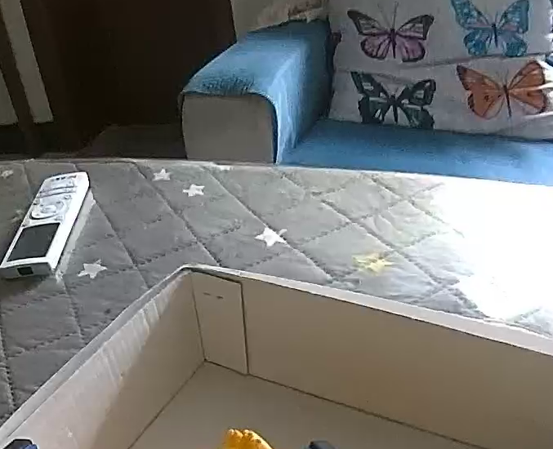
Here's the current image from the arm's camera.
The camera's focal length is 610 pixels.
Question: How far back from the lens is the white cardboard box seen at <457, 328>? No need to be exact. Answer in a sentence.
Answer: The white cardboard box seen at <457, 328> sits about 0.26 m away.

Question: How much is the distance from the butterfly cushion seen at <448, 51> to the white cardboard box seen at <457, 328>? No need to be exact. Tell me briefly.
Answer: Close to 1.32 m.

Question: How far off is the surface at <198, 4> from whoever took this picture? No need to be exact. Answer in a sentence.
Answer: It's about 2.14 m away.

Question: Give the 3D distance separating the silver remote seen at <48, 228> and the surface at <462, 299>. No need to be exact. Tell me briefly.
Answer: About 0.33 m, straight-line.

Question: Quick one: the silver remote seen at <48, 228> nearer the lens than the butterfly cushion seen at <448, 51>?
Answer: yes

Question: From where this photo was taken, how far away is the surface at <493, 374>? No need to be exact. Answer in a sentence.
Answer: I'd estimate 0.26 m.

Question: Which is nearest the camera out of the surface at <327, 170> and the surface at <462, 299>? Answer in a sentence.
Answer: The surface at <462, 299> sits closer.

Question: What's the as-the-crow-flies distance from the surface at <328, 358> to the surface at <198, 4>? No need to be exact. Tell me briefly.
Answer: Looks like 2.07 m.

